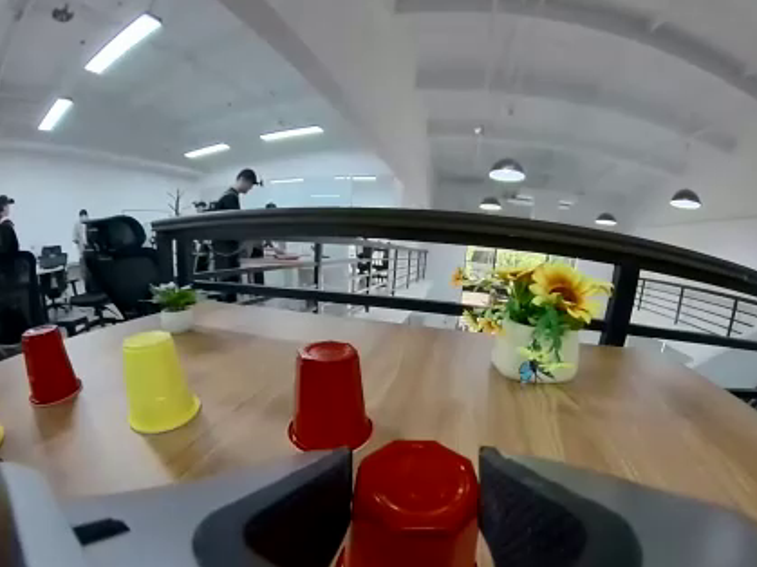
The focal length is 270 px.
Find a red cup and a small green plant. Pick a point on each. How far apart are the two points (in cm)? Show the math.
Red cup: pixel (329, 380), depth: about 19.4 cm
Small green plant: pixel (168, 297), depth: about 39.0 cm
Difference across the image: about 38.8 cm
Depth difference = 39.0 - 19.4 = 19.6 cm
Total distance = sqrt(difference across the image^2 + depth difference^2) = sqrt(38.8^2 + 19.6^2) = 43.5 cm
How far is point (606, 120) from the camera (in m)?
3.283
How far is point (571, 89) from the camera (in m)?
2.891
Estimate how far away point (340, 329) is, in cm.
52.2
